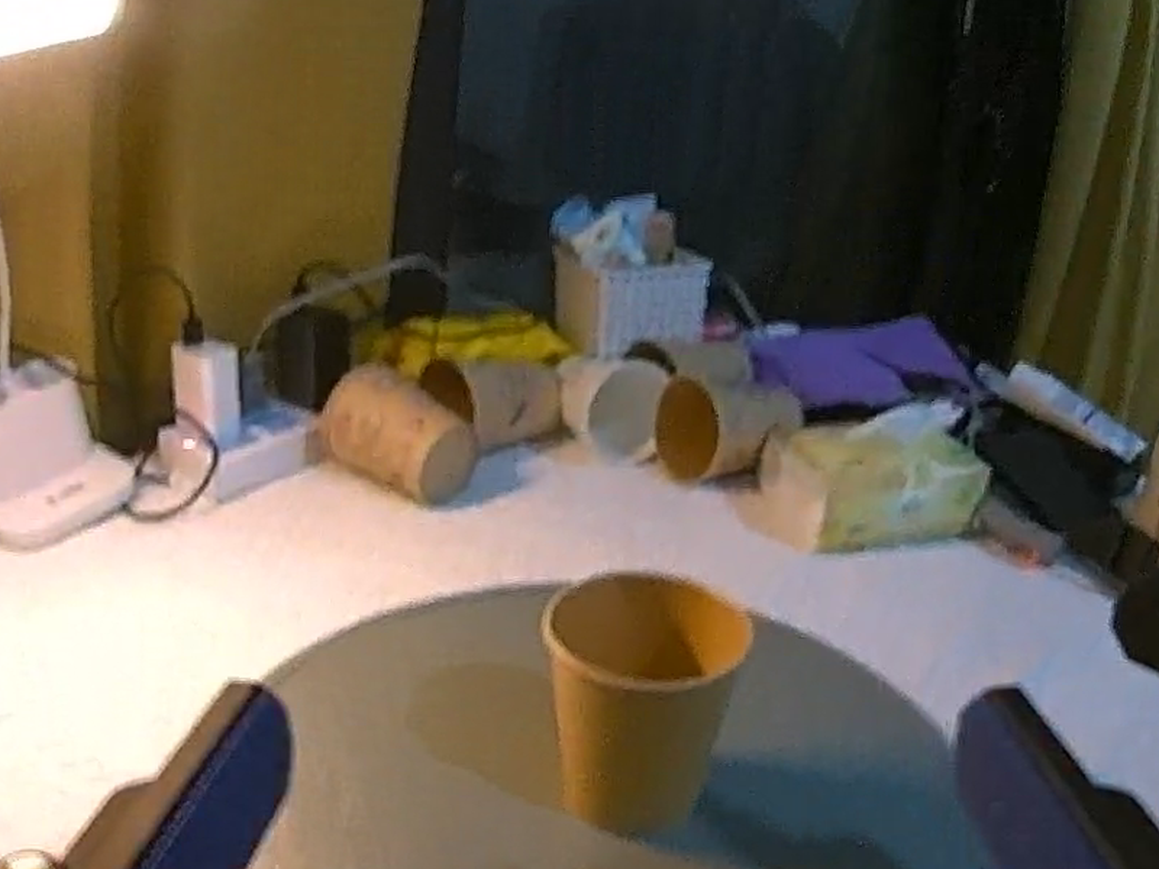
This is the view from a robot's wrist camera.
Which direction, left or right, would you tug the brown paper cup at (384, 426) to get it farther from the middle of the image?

left

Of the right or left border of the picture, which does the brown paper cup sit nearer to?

left

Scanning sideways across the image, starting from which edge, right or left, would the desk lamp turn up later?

right

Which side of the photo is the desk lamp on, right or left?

left

